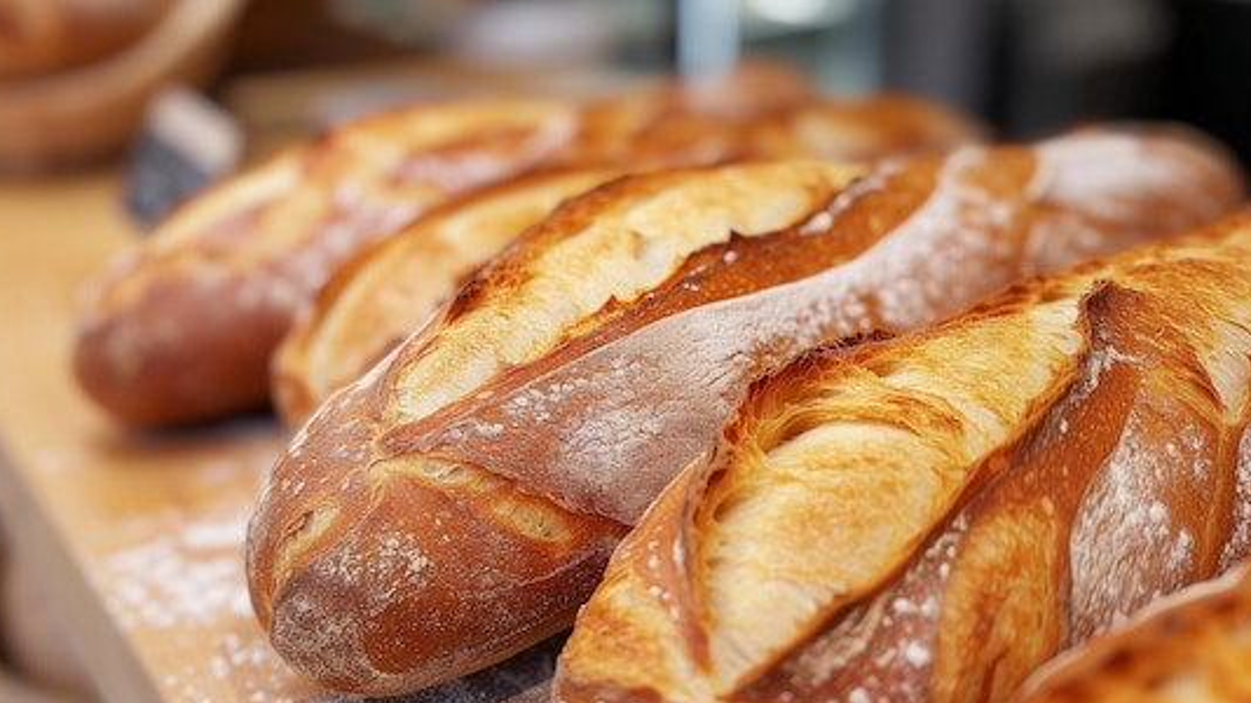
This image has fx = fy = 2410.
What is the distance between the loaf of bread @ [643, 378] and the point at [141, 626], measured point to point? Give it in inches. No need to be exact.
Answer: 7 in.
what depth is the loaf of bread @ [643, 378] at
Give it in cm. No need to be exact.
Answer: 63 cm.
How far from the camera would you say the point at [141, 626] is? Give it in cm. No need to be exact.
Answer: 72 cm.
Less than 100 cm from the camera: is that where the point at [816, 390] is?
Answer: Yes.
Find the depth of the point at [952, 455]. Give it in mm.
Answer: 552 mm.
